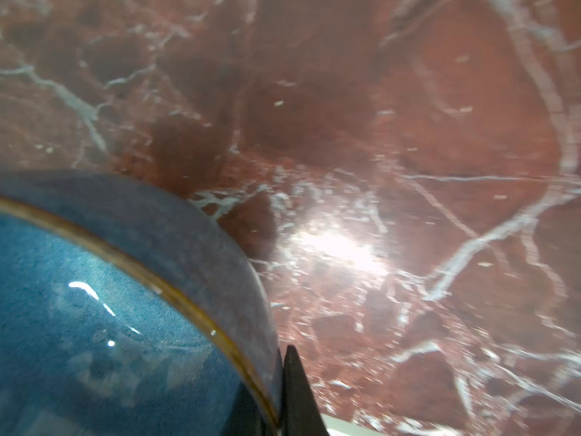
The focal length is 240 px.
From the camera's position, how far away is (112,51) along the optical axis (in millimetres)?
92

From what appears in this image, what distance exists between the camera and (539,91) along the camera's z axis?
10.5 centimetres

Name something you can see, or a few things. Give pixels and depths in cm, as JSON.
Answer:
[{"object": "bowl", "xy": [57, 321], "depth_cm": 11.6}]

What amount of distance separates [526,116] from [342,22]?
85 millimetres

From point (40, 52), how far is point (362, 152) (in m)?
0.139

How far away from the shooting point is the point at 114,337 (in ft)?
0.443

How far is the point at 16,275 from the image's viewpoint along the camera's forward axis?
9.4 centimetres

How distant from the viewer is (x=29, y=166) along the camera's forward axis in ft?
0.354

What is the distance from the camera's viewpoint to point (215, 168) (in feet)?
0.368

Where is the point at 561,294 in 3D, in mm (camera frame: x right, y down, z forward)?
(152, 40, 149)

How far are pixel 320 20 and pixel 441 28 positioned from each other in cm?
4.5

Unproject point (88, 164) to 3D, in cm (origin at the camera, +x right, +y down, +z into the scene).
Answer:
(-9.6, -2.4, 10.9)

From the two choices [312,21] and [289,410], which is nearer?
[289,410]

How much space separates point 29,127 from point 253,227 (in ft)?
0.361

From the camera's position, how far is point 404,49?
97mm

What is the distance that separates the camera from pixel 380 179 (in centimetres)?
11.8

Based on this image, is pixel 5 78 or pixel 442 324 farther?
pixel 442 324

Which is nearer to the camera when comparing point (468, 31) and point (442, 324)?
point (468, 31)
